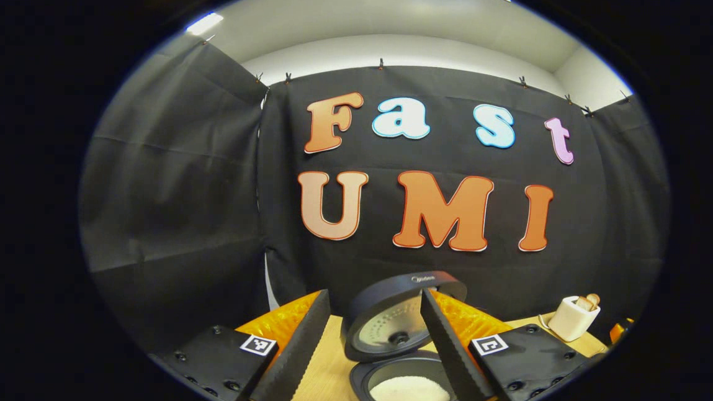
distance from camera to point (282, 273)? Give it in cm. 93.9cm
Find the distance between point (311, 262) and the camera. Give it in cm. 88.0cm
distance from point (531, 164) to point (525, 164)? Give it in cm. 3.2cm
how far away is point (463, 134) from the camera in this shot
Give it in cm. 65.5cm
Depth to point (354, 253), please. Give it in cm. 76.3cm
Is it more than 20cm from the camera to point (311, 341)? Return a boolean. false
